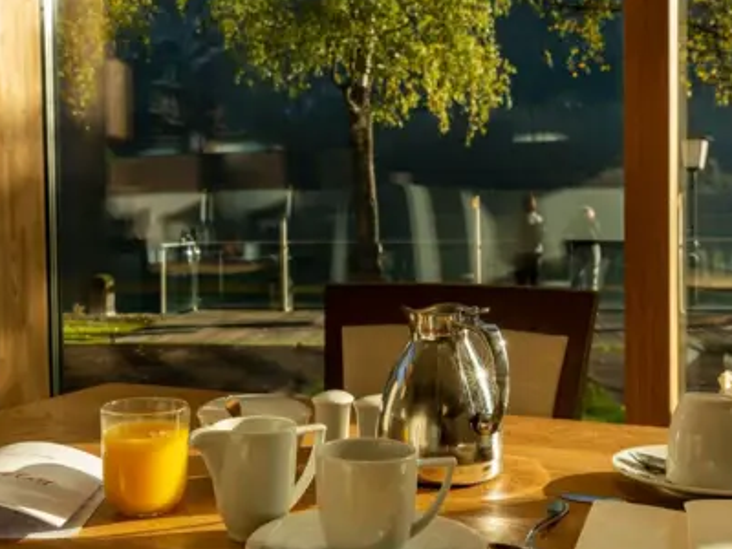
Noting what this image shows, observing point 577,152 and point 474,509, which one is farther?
point 577,152

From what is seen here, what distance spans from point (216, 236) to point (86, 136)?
1.79 ft

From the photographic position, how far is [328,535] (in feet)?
2.99

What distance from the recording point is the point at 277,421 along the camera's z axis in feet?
3.53

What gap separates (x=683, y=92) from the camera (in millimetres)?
2591

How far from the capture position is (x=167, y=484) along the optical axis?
1.11 m

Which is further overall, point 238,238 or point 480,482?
point 238,238

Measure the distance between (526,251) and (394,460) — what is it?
2.15 meters

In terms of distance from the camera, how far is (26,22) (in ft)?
10.8

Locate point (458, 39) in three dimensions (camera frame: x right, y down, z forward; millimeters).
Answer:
(264, -673, 3085)

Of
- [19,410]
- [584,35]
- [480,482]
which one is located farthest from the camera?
[584,35]

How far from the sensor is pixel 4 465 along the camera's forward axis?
1.16 m

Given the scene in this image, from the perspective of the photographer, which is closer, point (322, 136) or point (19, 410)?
point (19, 410)

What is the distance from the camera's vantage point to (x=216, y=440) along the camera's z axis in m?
1.02

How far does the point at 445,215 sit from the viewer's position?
3.11 m

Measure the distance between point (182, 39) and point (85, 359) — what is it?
1.09 meters

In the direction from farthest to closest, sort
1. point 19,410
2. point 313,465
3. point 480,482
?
point 19,410
point 480,482
point 313,465

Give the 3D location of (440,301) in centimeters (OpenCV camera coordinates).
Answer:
(13, 5, 191)

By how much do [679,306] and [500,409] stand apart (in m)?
1.43

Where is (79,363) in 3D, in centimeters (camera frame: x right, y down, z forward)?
(-94, 29, 351)

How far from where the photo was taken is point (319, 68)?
325 centimetres

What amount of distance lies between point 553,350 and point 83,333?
209cm

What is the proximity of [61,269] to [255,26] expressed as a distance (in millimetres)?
1005
